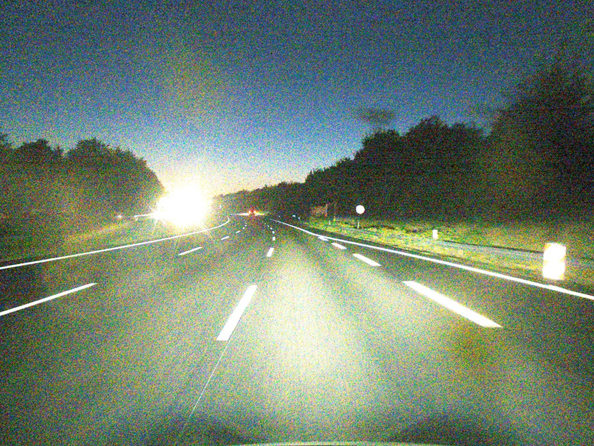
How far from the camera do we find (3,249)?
21276 mm

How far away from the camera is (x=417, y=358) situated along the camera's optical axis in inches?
260

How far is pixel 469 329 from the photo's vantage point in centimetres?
831

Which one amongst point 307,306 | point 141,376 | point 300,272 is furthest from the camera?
point 300,272

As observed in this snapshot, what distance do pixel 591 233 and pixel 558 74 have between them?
31.5 ft

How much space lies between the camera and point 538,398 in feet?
17.1

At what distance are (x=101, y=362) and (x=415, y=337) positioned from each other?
3.82m

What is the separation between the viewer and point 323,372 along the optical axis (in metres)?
6.01

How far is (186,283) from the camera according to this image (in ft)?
45.9

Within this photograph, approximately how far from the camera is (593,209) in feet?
76.1

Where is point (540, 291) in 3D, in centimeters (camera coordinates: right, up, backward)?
(528, -142, -1282)

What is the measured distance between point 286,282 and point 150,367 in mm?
8404

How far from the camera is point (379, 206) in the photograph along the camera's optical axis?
62.2 meters

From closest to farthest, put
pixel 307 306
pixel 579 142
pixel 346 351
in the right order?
1. pixel 346 351
2. pixel 307 306
3. pixel 579 142

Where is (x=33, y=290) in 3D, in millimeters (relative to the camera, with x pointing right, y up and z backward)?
(-5477, -1332, -12639)

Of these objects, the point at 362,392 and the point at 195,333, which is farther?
the point at 195,333

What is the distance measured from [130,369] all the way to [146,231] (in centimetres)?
3873

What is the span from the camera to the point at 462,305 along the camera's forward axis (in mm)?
10784

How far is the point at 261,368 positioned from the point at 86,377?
1701mm

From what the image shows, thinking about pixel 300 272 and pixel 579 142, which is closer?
pixel 300 272

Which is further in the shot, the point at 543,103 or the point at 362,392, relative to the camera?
the point at 543,103

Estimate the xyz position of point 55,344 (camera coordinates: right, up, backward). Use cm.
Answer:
(-291, -140, -735)

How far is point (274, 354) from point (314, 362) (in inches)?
27.4
